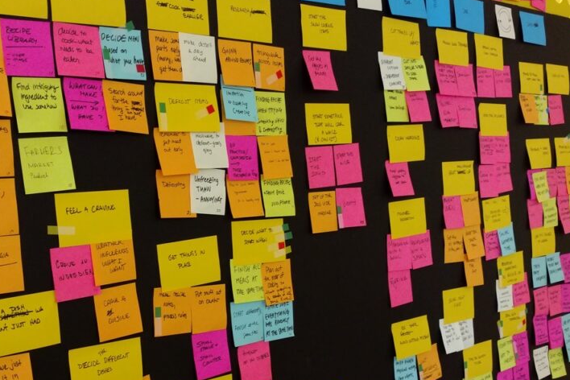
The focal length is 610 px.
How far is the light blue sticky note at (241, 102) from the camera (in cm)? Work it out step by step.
Opposite edges: (222, 104), (256, 104)
Physical span ≈ 5.9 cm
Apparent span = 256 − 222 = 34 px
Depth = focal length × physical span / apparent span = 610 × 5.9 / 34 = 105.9 cm
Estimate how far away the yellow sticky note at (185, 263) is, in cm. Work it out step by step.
Opposite edges: (158, 268), (219, 258)
Physical span ≈ 10.0 cm
Apparent span = √((219 − 158)² + (268 − 258)²) = 62 px
Depth = focal length × physical span / apparent span = 610 × 10.0 / 62 = 98.4 cm
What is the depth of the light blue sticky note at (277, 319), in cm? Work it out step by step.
Opposite edges: (279, 303), (279, 339)
Physical span ≈ 6.5 cm
Apparent span = 339 − 303 = 36 px
Depth = focal length × physical span / apparent span = 610 × 6.5 / 36 = 110.1 cm
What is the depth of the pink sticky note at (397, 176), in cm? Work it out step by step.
Opposite edges: (388, 160), (398, 197)
Physical span ≈ 7.9 cm
Apparent span = √((398 − 388)² + (197 − 160)²) = 38 px
Depth = focal length × physical span / apparent span = 610 × 7.9 / 38 = 126.8 cm
